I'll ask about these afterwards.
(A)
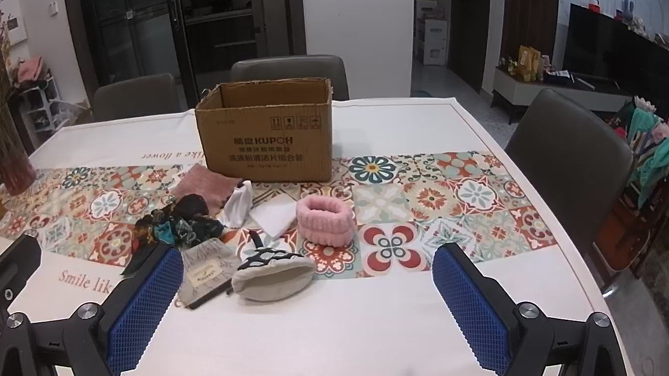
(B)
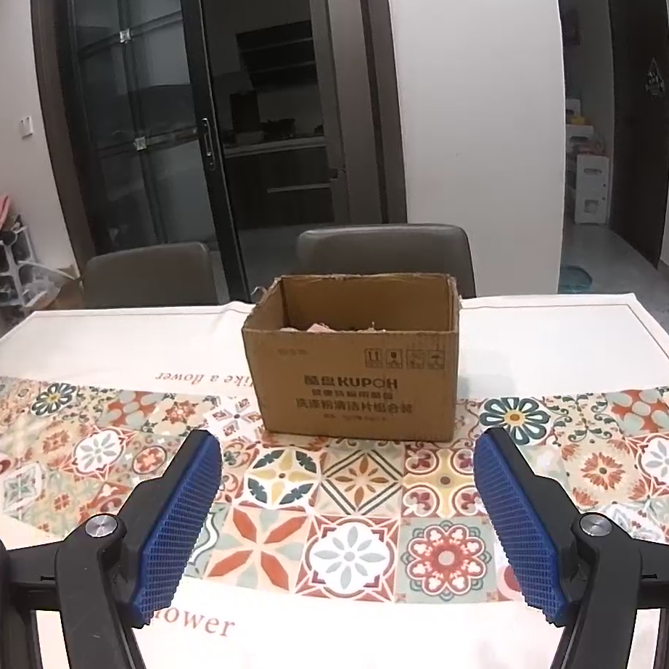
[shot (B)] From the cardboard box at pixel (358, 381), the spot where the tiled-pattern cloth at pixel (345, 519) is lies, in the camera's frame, 0.5 inches to the left, 5.3 inches down and 2.2 inches back.
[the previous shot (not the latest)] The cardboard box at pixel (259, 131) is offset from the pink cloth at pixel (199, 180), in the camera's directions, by 4.6 inches to the right, 3.4 inches up and 1.0 inches back.
